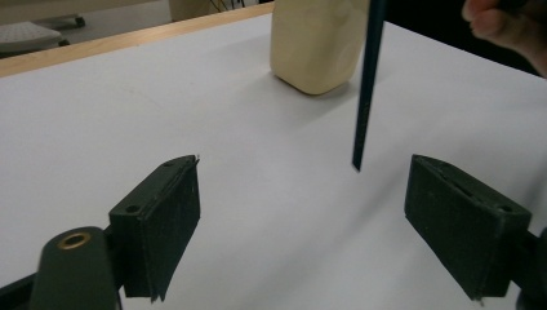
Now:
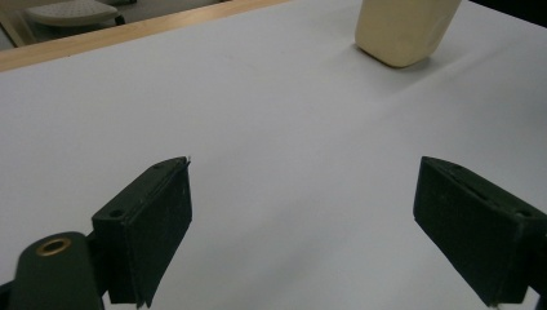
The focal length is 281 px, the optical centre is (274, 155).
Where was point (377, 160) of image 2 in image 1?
[277, 204]
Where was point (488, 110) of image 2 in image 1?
[402, 136]
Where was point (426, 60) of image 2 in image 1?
[344, 85]
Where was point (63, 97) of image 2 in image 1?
out of view
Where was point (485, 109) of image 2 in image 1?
[400, 135]
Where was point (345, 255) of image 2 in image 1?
out of view
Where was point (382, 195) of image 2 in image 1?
[277, 247]
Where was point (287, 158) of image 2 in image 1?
hidden
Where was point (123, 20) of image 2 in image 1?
[68, 42]
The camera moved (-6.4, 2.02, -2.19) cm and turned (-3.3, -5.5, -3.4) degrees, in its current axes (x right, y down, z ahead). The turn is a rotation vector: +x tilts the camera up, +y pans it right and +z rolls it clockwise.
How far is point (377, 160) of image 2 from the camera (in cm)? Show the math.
Same point in image 1: (277, 204)
Lens distortion: small
Corrected for the turn = (277, 204) rotated by (3.3, 5.5, 3.4) degrees = (302, 189)
Parallax in x = 302 - 377 = -75 px
Pixels from centre = 302 - 274 = 28 px
Depth = (focal length * move right - pixels from centre * move ahead) / parallax = (281 * (-6.4) - 28 * (-2.19)) / (-75) = (-1798.4 - (-61.32)) / (-75) = -1737.08 / (-75) = 23.2 cm
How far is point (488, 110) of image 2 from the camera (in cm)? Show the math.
Same point in image 1: (402, 136)
Lens distortion: small
Corrected for the turn = (402, 136) rotated by (3.3, 5.5, 3.4) degrees = (438, 127)
Parallax in x = 438 - 488 = -50 px
Pixels from centre = 438 - 274 = 164 px
Depth = (focal length * move right - pixels from centre * move ahead) / parallax = (281 * (-6.4) - 164 * (-2.19)) / (-50) = (-1798.4 - (-359.16)) / (-50) = -1439.24 / (-50) = 28.8 cm
